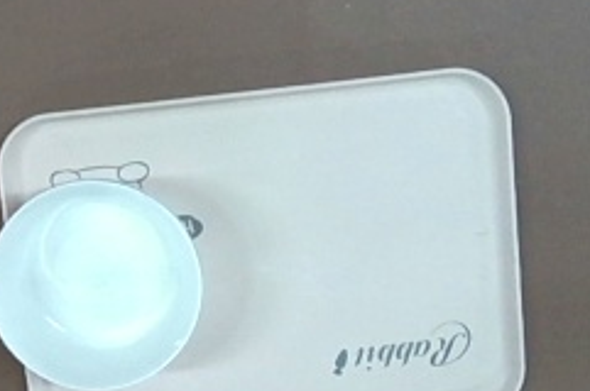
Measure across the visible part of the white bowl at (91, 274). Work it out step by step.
Actual size ~ 12.0 cm
Edges: (94, 182), (94, 389)
Size in pixels = 389 - 182 = 207 px
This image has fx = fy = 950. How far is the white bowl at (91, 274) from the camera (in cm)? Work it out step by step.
Depth = focal length * actual size / size in pixels = 950 * 12.0 / 207 = 55.1 cm
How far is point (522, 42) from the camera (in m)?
0.562
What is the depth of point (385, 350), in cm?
58.7
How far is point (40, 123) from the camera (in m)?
0.566
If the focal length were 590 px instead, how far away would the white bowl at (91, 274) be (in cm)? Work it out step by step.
Depth = focal length * actual size / size in pixels = 590 * 12.0 / 207 = 34.2 cm
